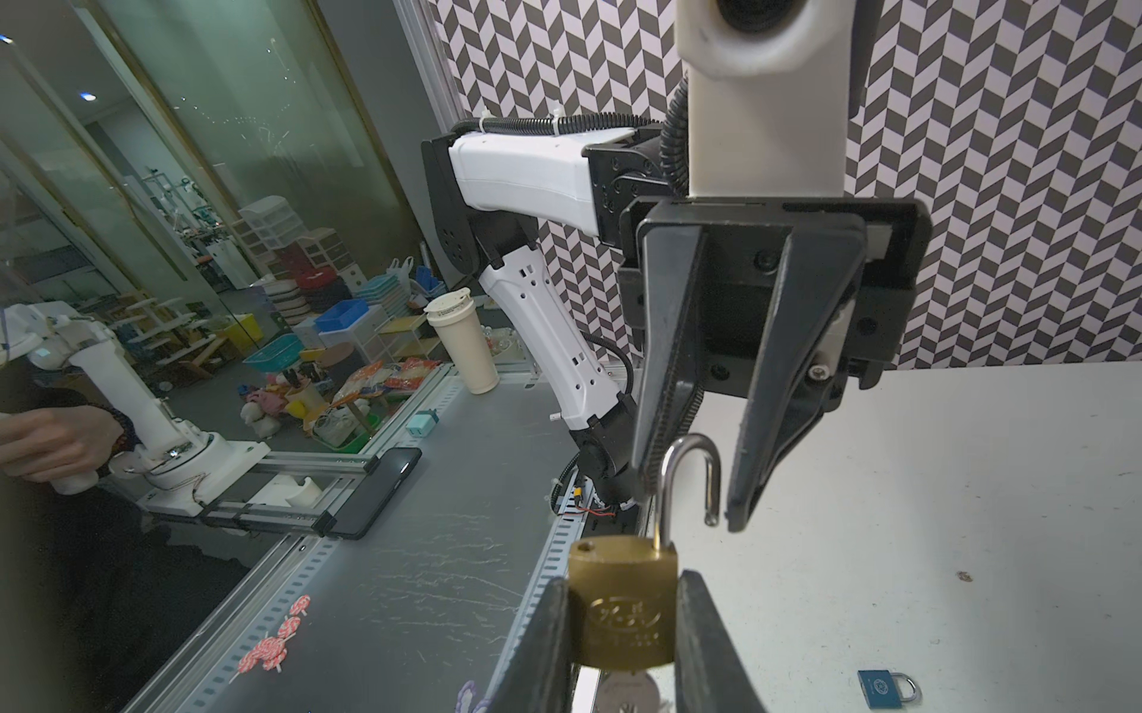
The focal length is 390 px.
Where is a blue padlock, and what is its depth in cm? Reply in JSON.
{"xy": [878, 681], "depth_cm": 33.4}
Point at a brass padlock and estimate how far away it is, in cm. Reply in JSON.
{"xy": [620, 568], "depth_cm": 8.6}
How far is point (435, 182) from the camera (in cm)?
36.9
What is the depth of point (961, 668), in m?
0.335
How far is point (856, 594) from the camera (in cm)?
39.8
